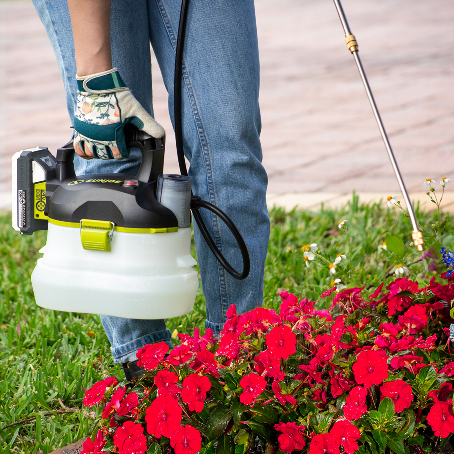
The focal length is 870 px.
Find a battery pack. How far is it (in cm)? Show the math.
Position in the image: (31, 188)
Edges: (26, 234), (37, 146)
Apparent span = √((37 - 26)² + (234 - 146)²) = 89 px
Physical span ≈ 14.1 cm
Distance = focal length × physical span / apparent span = 870 × 14.1 / 89 = 137.8 cm
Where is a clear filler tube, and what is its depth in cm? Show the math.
Position in the image: (175, 196)
Edges: (166, 173), (187, 226)
Apparent span = √((187 - 166)² + (226 - 173)²) = 57 px
Physical span ≈ 8.5 cm
Distance = focal length × physical span / apparent span = 870 × 8.5 / 57 = 129.7 cm
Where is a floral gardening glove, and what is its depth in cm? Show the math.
Position in the image: (107, 116)
Edges: (103, 72), (112, 157)
Apparent span = √((112 - 103)² + (157 - 72)²) = 85 px
Physical span ≈ 12.8 cm
Distance = focal length × physical span / apparent span = 870 × 12.8 / 85 = 131.0 cm
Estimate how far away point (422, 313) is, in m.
1.311
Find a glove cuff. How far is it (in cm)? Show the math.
Position in the image: (101, 82)
Edges: (77, 83), (123, 81)
Apparent span = √((123 - 77)² + (83 - 81)²) = 46 px
Physical span ≈ 6.9 cm
Distance = focal length × physical span / apparent span = 870 × 6.9 / 46 = 130.5 cm
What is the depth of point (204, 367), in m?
1.272
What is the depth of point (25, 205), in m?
1.397
